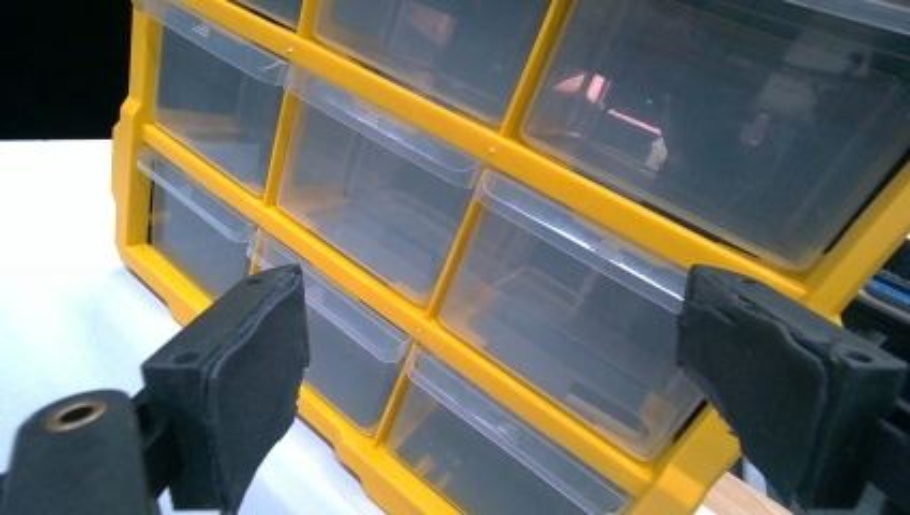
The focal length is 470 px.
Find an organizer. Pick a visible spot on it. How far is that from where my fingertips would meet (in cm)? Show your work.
Where the fingertips would meet: at (491, 284), depth ≈ 11.2 cm
Organizer: at (737, 123), depth ≈ 15.2 cm
Forward = object depth - fingertip depth = 15.2 - 11.2 = 4.0 cm
Right of the fingertips ≈ 8.4 cm
Down from the fingertips ≈ -5.1 cm
Total distance = √(forward² + right² + down²) = √(4.0² + 8.4² + (-5.1)²) = 10.6 cm
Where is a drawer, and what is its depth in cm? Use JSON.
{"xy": [563, 299], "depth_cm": 19.3}
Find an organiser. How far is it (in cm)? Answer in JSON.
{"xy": [376, 185], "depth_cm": 23.0}
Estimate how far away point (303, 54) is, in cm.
22.9
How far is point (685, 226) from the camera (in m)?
0.17
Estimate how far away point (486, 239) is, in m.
0.21
